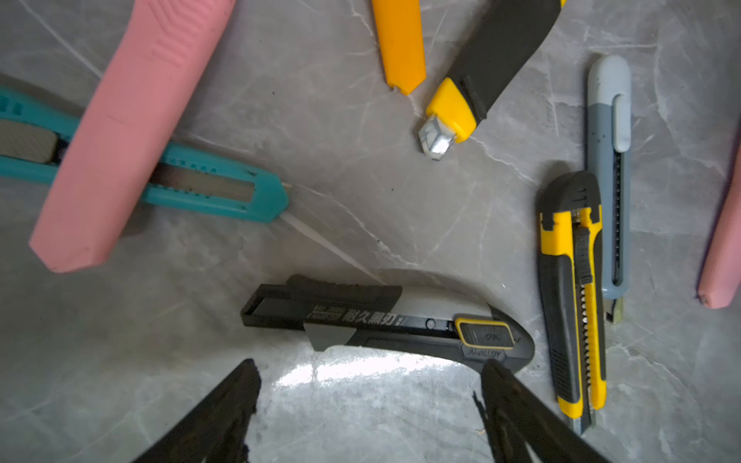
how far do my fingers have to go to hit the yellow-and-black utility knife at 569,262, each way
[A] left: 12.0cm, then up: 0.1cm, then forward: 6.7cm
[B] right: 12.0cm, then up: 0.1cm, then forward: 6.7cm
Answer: B
